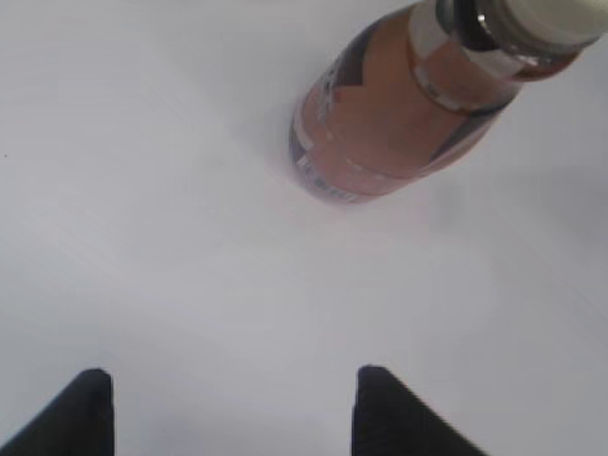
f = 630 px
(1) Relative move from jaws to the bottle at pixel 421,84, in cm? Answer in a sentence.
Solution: From the current fingertip position, the bottle at pixel 421,84 is reached by moving 5.4 cm to the right, 5.1 cm up and 8.7 cm forward.
